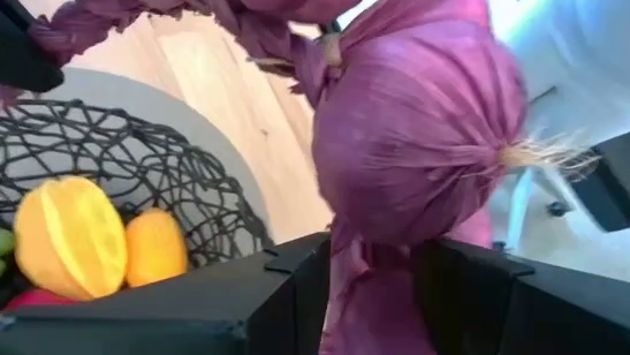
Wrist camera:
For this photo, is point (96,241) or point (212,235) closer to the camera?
point (96,241)
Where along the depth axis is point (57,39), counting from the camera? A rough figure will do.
15 cm, roughly.
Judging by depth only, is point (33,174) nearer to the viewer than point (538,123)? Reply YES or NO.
YES
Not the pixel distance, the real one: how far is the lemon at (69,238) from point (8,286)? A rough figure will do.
Approximately 6 cm.
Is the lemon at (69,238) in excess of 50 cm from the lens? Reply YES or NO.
NO
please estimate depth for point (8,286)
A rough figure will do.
I'd say 28 cm.
